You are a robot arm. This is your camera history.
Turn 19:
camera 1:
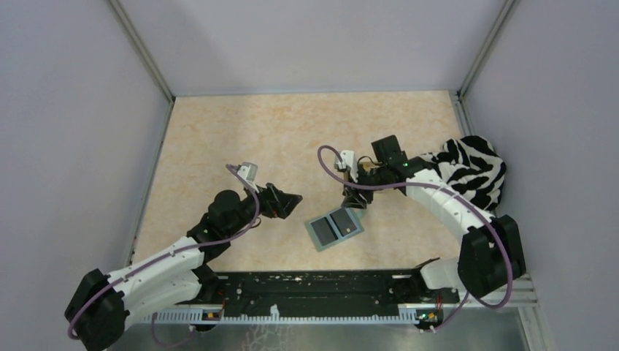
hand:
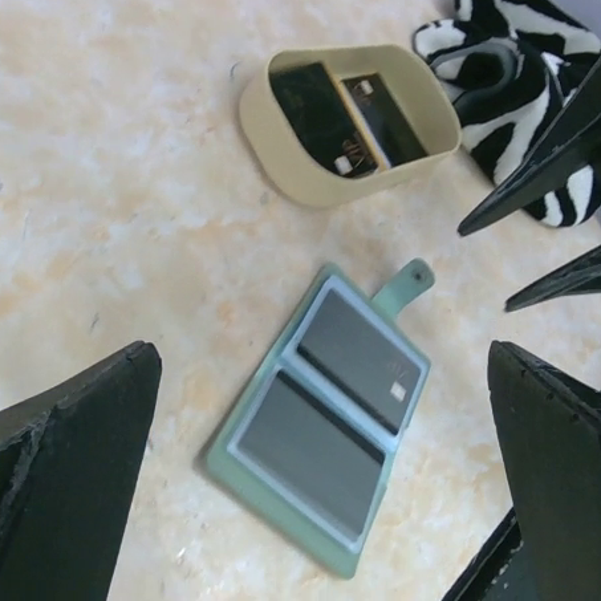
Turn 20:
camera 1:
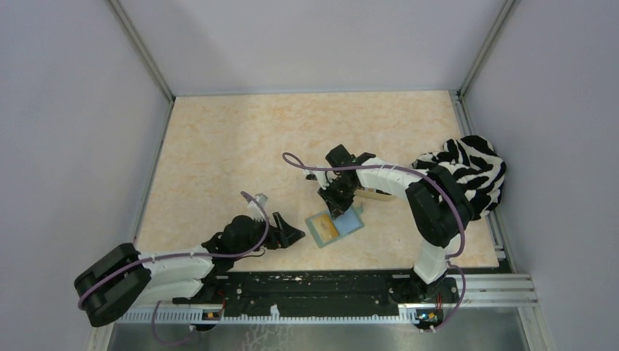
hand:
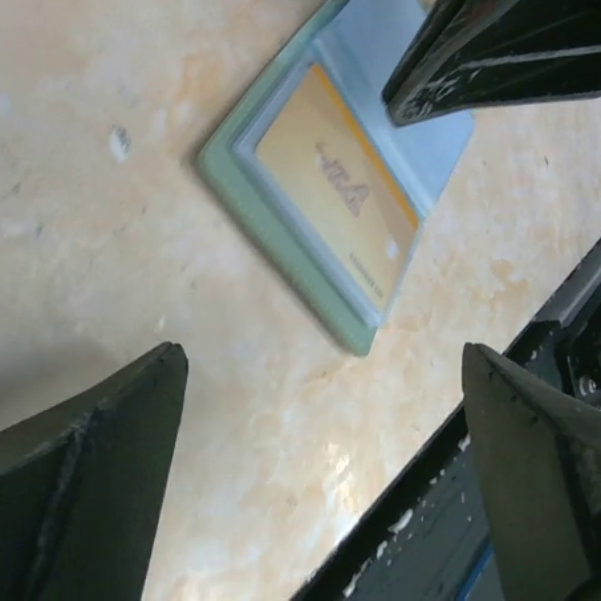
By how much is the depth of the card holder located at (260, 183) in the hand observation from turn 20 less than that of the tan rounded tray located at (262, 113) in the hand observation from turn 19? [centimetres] 16.6
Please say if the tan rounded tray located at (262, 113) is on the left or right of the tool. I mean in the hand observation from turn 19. left
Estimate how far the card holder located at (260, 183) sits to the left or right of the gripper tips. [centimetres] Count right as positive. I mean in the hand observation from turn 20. -2.0
